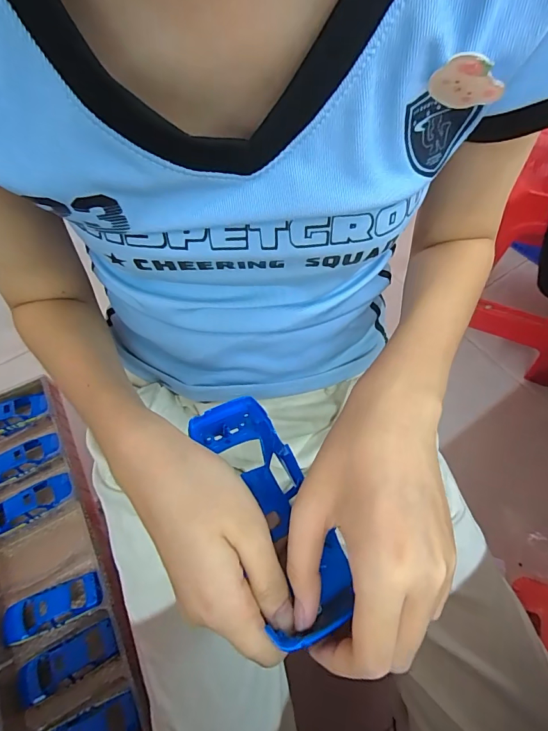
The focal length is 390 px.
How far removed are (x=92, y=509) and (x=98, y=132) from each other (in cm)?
58.2

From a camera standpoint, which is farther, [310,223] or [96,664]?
[96,664]

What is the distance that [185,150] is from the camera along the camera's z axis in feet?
0.545

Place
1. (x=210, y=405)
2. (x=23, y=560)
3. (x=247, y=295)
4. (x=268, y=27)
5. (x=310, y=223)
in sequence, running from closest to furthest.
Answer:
(x=268, y=27) → (x=310, y=223) → (x=247, y=295) → (x=210, y=405) → (x=23, y=560)

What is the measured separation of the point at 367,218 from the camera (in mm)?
218

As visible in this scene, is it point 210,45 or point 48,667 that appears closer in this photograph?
point 210,45

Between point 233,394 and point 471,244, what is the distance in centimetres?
22.6

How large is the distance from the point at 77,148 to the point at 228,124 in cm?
6.9

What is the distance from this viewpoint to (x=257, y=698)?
33.9 centimetres

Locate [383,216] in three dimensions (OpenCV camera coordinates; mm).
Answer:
(62, -84, 220)

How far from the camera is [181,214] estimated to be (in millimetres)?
204

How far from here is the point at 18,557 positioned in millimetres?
583

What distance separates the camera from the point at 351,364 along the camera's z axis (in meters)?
0.370

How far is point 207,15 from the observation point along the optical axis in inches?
5.86

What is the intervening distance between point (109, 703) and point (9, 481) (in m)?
0.348

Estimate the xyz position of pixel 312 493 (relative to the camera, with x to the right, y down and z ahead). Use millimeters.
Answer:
(19, 61, 188)

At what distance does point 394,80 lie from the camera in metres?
0.170

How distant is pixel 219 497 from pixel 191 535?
0.065 feet

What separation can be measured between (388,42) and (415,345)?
0.140m

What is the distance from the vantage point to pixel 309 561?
0.600ft

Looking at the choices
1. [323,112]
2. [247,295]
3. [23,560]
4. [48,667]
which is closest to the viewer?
[323,112]

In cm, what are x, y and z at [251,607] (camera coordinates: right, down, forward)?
(-1.0, 11.0, 17.7)

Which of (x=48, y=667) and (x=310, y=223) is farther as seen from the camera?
(x=48, y=667)
